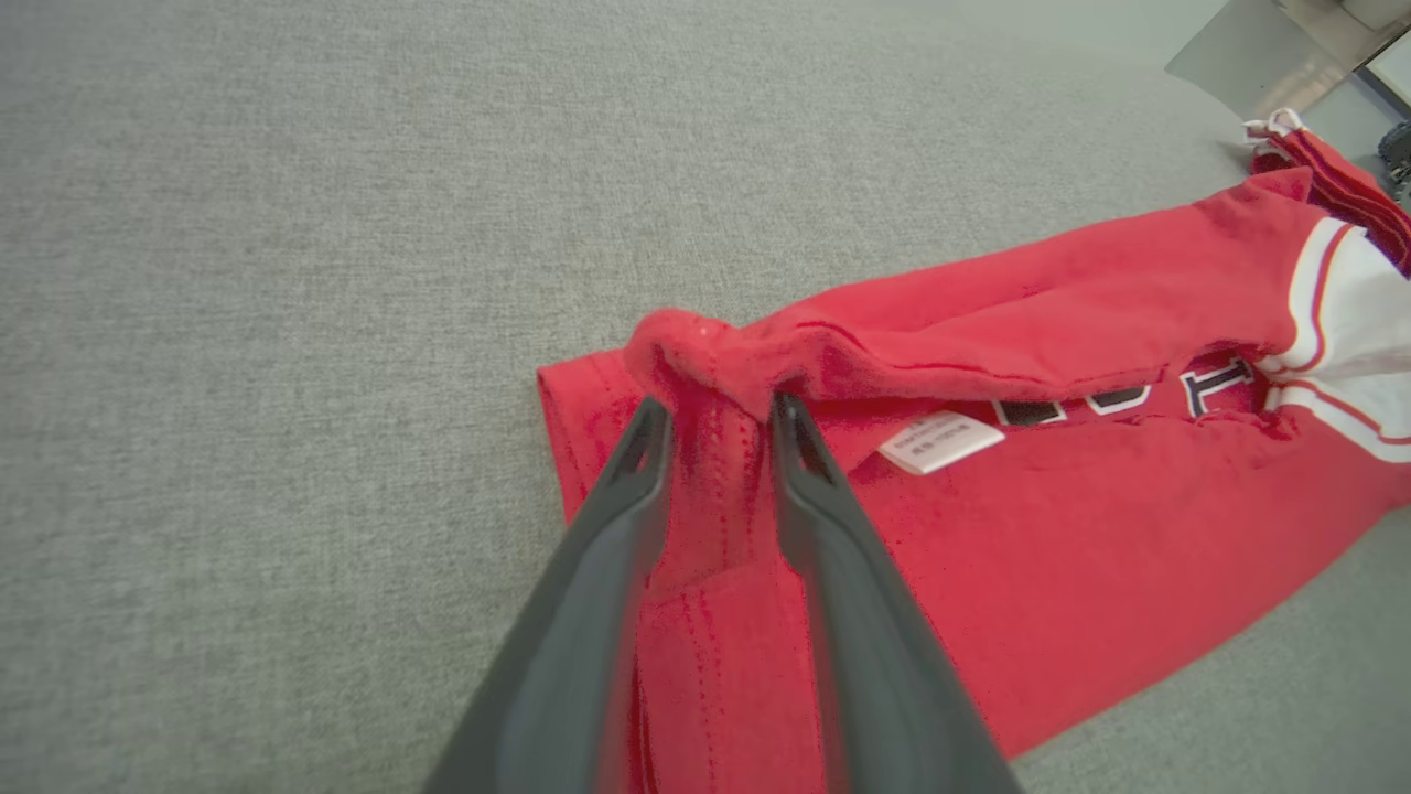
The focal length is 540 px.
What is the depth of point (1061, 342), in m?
0.159
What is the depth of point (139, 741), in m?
0.091
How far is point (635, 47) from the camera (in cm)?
21.9
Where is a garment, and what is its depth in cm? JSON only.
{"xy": [1183, 338], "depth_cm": 17.8}
